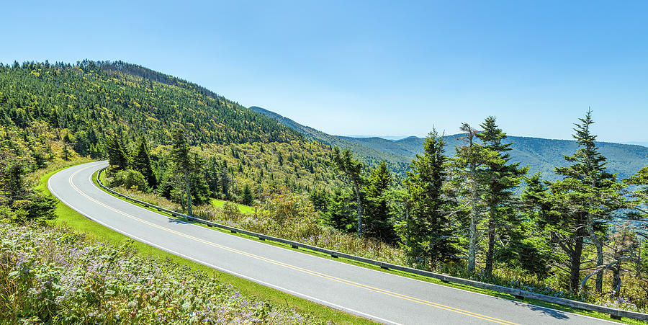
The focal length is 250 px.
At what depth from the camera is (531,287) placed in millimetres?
14750

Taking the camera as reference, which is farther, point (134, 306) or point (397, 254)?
point (397, 254)

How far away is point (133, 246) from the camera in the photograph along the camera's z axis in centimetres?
1675

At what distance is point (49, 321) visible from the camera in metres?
4.39

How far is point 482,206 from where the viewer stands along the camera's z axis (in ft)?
56.5

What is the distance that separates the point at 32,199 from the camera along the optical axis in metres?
15.6

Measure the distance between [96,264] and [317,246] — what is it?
14379 millimetres

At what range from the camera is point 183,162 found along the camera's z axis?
27.3 metres

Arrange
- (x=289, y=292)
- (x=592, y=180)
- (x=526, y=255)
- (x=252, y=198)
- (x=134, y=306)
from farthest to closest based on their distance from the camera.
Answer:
1. (x=252, y=198)
2. (x=526, y=255)
3. (x=592, y=180)
4. (x=289, y=292)
5. (x=134, y=306)

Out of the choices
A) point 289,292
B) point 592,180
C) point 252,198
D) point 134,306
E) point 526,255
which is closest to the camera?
point 134,306

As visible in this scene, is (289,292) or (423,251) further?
(423,251)

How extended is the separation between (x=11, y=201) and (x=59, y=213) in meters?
10.5

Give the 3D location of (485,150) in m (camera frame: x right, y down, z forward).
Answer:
(10.14, -0.72, 15.58)

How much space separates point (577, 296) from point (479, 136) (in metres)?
10.5

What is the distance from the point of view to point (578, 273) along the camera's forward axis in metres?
19.0

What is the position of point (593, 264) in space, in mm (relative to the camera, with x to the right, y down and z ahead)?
(26730, 10135, 24609)

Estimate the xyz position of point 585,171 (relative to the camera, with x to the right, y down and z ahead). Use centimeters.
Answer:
(1932, 64, 1833)

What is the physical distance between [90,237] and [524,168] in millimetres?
29446

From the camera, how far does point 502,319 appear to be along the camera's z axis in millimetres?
10617

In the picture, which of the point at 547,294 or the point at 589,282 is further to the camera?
the point at 589,282

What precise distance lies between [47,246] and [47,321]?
6.48ft

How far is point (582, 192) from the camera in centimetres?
1770

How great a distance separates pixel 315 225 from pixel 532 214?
66.0 ft
